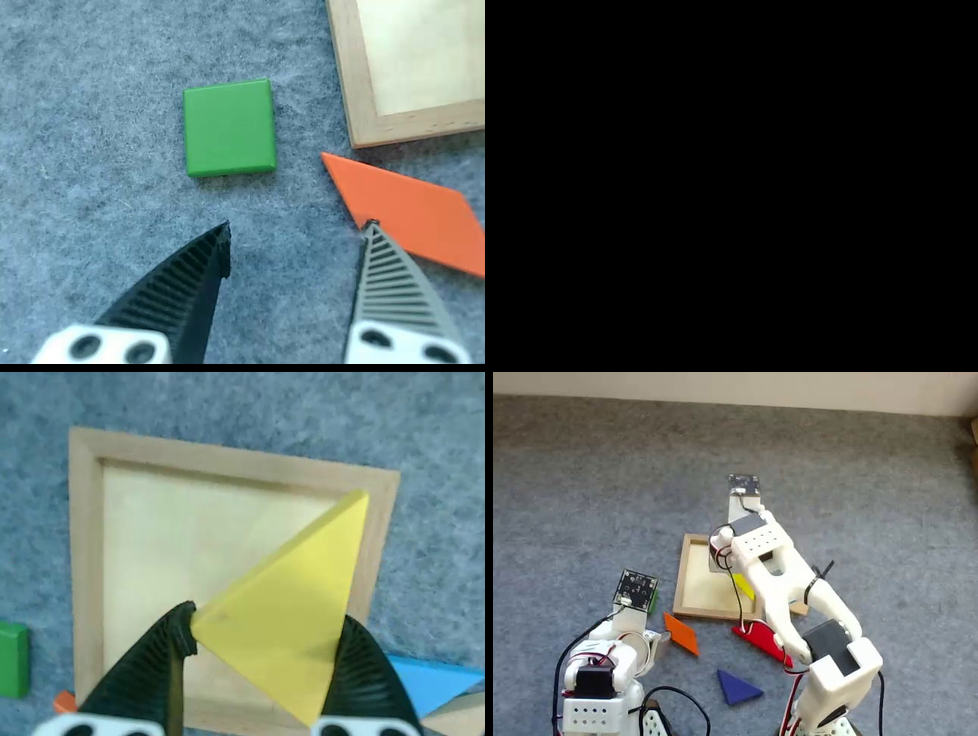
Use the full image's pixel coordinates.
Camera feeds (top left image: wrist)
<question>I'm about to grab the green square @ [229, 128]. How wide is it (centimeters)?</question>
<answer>It's about 3.4 centimeters across.</answer>
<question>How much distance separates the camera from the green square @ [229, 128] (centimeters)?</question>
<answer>The depth is 12.9 centimeters.</answer>
